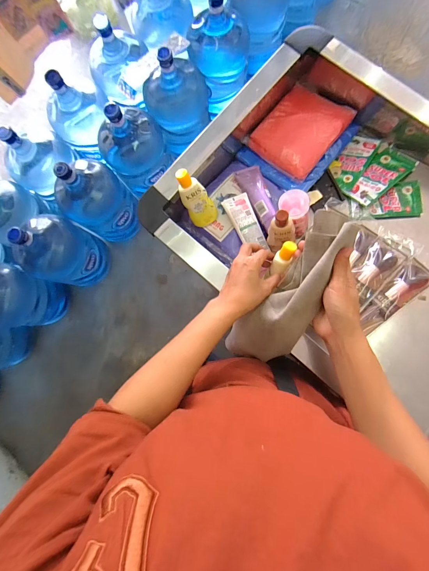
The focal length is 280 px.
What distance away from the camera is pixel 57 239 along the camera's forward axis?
1142 mm

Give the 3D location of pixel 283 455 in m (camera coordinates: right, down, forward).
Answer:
(0.054, 0.133, 0.218)

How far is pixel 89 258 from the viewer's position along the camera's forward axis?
1.28m

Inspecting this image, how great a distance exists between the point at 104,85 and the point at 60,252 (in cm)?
76.5

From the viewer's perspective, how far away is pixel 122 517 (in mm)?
180

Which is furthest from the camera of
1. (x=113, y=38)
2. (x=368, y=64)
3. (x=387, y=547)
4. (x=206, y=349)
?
(x=113, y=38)

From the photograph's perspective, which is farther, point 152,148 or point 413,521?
point 152,148

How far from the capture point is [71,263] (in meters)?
1.22

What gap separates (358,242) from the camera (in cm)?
52.1

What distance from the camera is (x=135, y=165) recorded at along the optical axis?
1.22m

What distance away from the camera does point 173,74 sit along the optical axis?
3.536ft

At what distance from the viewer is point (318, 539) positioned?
16.8 cm

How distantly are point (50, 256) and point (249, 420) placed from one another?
121.1cm

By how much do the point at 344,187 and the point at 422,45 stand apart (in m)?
1.69

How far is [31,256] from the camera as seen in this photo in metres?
1.13

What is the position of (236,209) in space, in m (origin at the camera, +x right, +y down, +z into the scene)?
(0.044, -0.153, 0.560)

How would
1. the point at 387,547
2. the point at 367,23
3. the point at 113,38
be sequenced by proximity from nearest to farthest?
the point at 387,547, the point at 113,38, the point at 367,23

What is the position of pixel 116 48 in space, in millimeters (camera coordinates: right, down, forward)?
(-398, -964, 1127)

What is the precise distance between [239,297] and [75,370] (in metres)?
1.34

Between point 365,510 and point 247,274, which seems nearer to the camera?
point 365,510

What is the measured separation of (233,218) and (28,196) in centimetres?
108.5

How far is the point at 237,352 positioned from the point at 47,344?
4.448ft

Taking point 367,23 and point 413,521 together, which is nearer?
point 413,521
